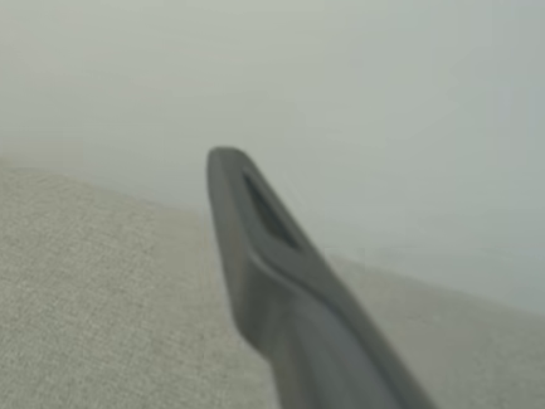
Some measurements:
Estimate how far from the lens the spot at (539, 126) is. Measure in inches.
21.5

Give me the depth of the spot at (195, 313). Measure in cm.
31.7

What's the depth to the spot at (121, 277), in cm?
33.0

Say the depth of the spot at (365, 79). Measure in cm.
54.7

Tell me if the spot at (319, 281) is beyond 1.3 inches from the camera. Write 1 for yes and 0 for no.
1

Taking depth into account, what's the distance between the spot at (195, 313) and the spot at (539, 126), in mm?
351

